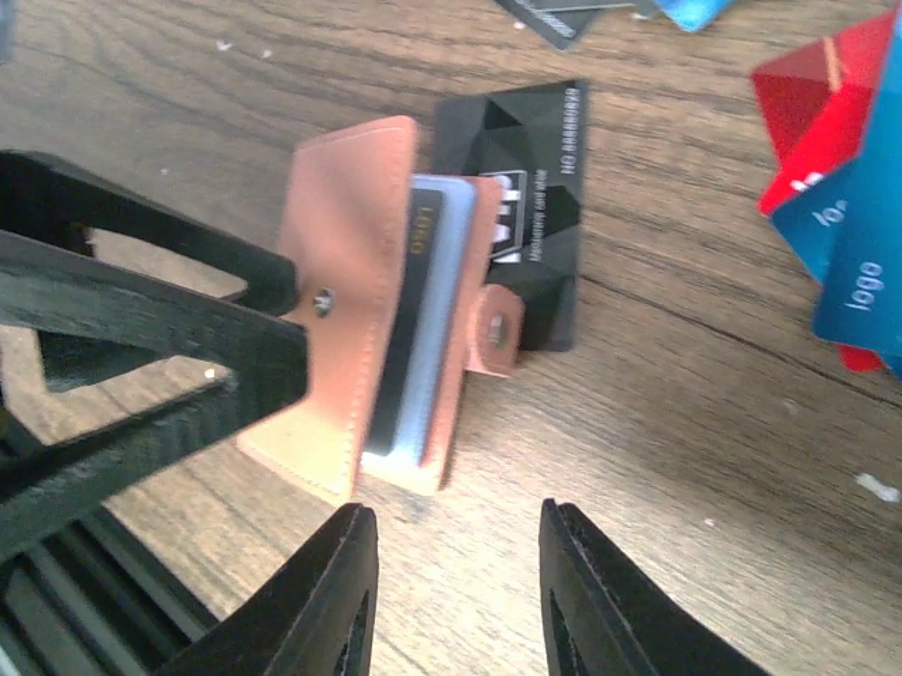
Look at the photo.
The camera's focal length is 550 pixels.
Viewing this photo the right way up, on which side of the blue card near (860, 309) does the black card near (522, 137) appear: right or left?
left
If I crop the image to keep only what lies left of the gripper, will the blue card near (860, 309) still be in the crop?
no
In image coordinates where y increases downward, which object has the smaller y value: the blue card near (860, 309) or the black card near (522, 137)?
the black card
